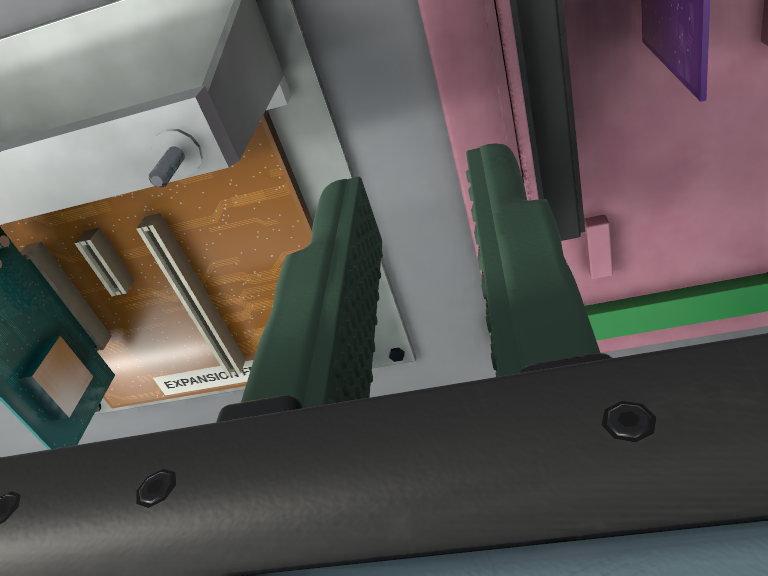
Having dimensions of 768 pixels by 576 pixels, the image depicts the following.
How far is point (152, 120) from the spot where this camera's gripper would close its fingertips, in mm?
78

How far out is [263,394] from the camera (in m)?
0.094

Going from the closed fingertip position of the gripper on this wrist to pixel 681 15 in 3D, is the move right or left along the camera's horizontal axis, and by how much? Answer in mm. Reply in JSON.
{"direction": "right", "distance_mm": 76}

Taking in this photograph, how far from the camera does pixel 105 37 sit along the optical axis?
237mm

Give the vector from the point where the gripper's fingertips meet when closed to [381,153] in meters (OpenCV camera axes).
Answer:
(-0.011, -0.036, 0.115)

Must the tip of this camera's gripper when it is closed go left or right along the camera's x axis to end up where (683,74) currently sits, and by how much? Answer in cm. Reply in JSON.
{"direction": "right", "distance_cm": 8.0}

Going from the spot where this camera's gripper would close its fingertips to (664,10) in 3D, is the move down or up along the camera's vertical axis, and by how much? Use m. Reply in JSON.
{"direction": "up", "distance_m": 0.064}

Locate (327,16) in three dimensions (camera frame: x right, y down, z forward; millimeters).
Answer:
(-22, -104, 232)

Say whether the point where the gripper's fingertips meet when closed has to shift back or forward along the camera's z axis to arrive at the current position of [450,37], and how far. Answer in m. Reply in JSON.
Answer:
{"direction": "forward", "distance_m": 0.078}

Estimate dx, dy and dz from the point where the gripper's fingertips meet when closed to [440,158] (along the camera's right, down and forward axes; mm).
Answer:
(15, -34, 115)

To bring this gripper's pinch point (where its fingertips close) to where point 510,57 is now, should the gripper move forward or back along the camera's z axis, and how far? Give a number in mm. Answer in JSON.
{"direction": "forward", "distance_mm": 46}

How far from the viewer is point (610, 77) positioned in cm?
23.5

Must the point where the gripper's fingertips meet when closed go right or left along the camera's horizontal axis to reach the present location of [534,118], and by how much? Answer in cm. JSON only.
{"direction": "right", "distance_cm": 3.6}

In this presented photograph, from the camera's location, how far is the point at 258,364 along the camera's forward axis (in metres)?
0.100

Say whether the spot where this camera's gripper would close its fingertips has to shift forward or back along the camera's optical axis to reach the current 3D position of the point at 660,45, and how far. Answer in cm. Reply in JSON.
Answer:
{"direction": "forward", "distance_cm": 4.8}

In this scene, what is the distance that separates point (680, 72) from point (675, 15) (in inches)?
0.64

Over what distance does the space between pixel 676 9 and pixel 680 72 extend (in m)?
0.018

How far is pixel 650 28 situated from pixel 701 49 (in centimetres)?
4.7

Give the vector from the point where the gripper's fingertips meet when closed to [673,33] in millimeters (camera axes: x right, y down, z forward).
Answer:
(78, -55, 34)

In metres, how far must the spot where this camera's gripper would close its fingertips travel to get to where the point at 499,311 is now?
0.062
